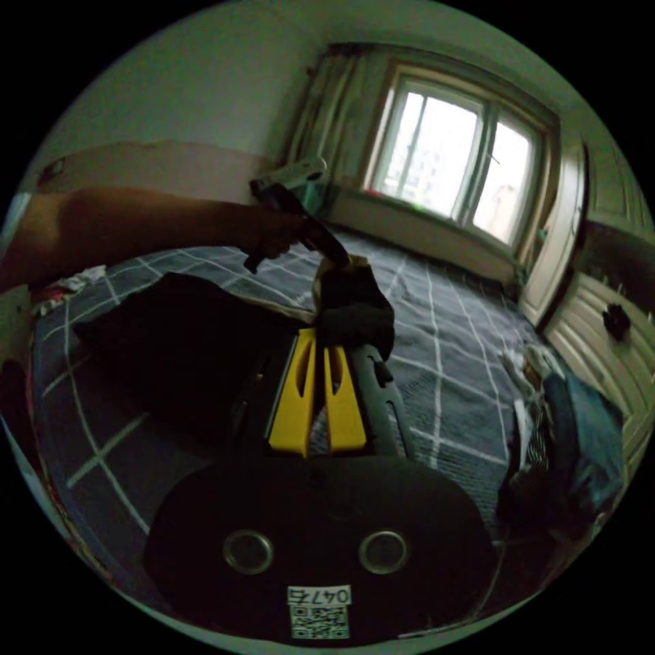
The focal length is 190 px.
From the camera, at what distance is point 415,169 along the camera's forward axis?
151.3 centimetres

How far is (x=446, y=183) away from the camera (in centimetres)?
146.9

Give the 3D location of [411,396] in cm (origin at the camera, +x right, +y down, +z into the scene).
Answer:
(17.4, 13.8, 37.7)

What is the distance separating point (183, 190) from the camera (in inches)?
36.64

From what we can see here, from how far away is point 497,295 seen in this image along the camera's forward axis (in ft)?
4.524

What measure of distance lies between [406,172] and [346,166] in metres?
0.675

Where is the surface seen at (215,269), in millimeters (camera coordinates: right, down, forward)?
(-410, -224, 593)

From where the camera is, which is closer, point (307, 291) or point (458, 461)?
point (458, 461)

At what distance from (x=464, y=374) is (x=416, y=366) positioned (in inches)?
6.76

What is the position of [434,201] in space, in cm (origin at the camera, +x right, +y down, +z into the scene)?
(113.9, -141.4, 161.7)

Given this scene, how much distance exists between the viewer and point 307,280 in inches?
26.47

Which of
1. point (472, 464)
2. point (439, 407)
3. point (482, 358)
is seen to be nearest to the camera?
point (472, 464)

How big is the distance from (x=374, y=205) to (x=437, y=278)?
104.1 centimetres

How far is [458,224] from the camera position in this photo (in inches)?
58.99

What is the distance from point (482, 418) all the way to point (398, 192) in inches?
88.46

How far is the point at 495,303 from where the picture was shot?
119.7cm

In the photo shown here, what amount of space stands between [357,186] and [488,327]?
5.826ft

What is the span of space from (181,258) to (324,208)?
1.657 m

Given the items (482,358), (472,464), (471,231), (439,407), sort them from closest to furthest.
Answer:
(472,464), (439,407), (482,358), (471,231)

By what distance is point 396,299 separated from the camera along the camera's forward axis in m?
0.770

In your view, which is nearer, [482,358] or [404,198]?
[482,358]

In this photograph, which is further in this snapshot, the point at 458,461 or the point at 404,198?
the point at 404,198

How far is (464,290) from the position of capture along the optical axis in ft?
3.965
